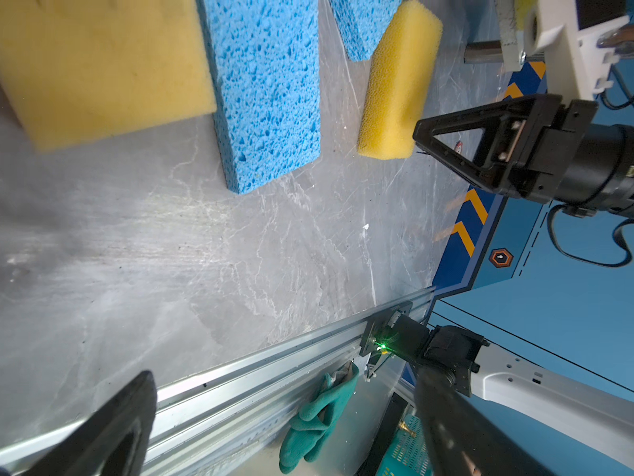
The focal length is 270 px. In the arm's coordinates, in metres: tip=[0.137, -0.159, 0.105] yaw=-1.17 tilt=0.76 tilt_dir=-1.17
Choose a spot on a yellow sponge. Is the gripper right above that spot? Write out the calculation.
Yellow sponge: at (408, 47)
Going straight down, the gripper lands at: (167, 267)
Offset right in the picture: about 0.210 m
Offset up in the picture: about 0.117 m
Picture right, in the arm's axes = (cos(yaw), sin(yaw)) = (cos(-1.17), sin(-1.17)) = (0.390, -0.921)
Picture up, in the arm's axes = (-sin(yaw), cos(yaw)) = (0.921, 0.390)
Move = offset right * picture right + offset up * picture up = 0.210 * (0.390, -0.921) + 0.117 * (0.921, 0.390) = (0.190, -0.148) m
Goal = tip + move = (0.137, -0.159) + (0.190, -0.148) = (0.327, -0.307) m
Distance to move = sqrt(0.190^2 + (-0.148)^2) = 0.241 m
Lined up (within 0.02 m)? 0.241 >= 0.02, so no
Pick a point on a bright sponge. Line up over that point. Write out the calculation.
Bright sponge: at (260, 33)
Going straight down, the gripper lands at: (167, 267)
Offset right in the picture: about 0.065 m
Offset up in the picture: about 0.112 m
Picture right, in the arm's axes = (cos(yaw), sin(yaw)) = (cos(-1.17), sin(-1.17)) = (0.390, -0.921)
Picture up, in the arm's axes = (-sin(yaw), cos(yaw)) = (0.921, 0.390)
Move = offset right * picture right + offset up * picture up = 0.065 * (0.390, -0.921) + 0.112 * (0.921, 0.390) = (0.129, -0.016) m
Goal = tip + move = (0.137, -0.159) + (0.129, -0.016) = (0.266, -0.175) m
Distance to move = sqrt(0.129^2 + (-0.016)^2) = 0.130 m
Lined up to begin with (within 0.02 m)? 0.130 >= 0.02, so no
